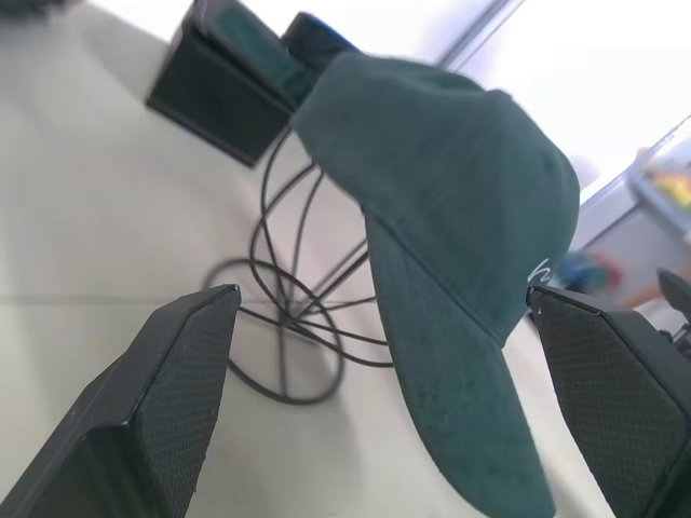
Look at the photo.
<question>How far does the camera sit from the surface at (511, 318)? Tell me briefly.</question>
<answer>18.9 cm.</answer>
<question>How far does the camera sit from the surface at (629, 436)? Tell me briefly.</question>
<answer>6.8 cm.</answer>
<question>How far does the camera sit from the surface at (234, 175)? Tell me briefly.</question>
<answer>42.1 cm.</answer>
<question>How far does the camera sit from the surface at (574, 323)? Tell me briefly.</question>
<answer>8.4 cm.</answer>
